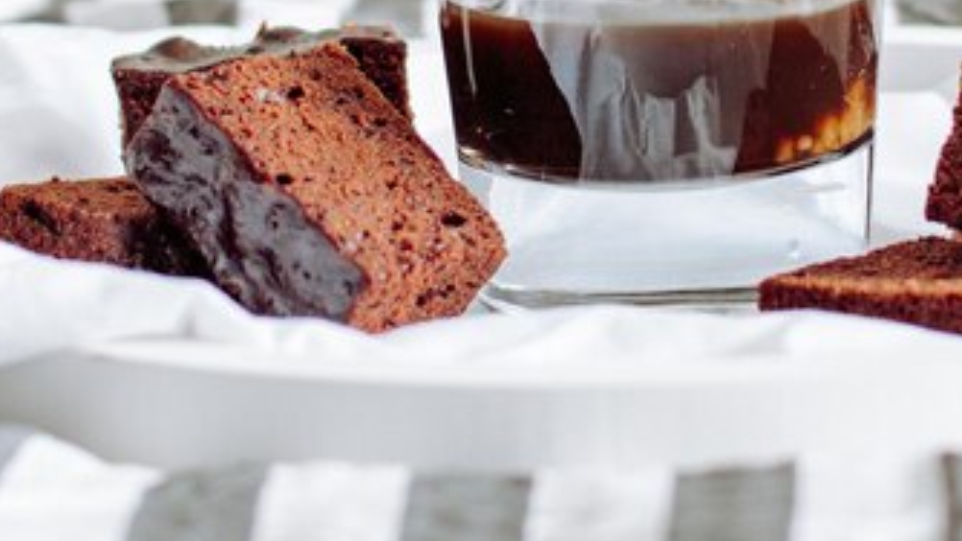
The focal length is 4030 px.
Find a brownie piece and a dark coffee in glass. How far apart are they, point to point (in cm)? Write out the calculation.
Brownie piece: pixel (312, 191), depth ≈ 64.7 cm
Dark coffee in glass: pixel (661, 76), depth ≈ 67.0 cm
Offset across the image ≈ 5.9 cm
Depth offset = 67.0 − 64.7 = 2.3 cm
Total distance = √(offset across the image² + depth offset²) = √(5.9² + 2.3²) = 6.3 cm
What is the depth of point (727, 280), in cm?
67.4
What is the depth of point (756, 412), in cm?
58.6
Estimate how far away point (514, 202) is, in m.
0.682
